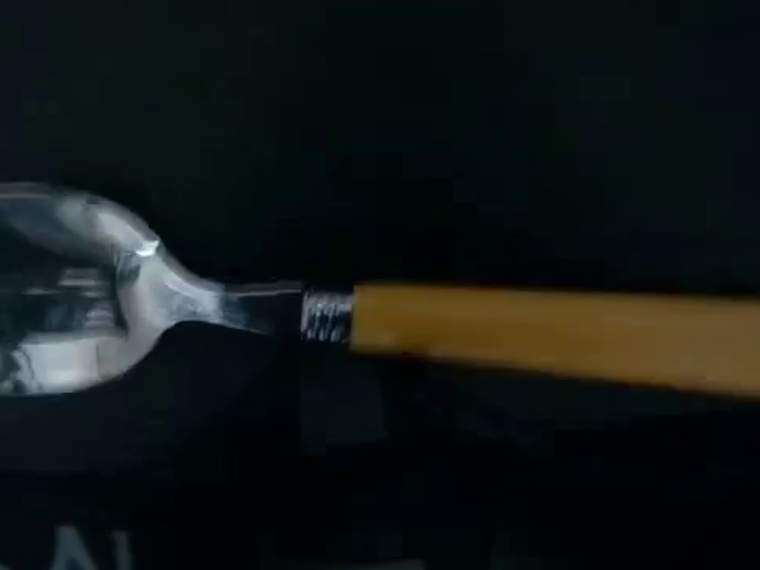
Relative to the gripper's fingertips, the orange handle at (703, 345) is positioned 6 cm to the right, 1 cm up and 1 cm back.
For the jaws to point directly at the spoon at (3, 287), the camera frame direction is up.
Centering the tool tip on the spoon at (3, 287) calls for a sideways translation of 8 cm to the left.
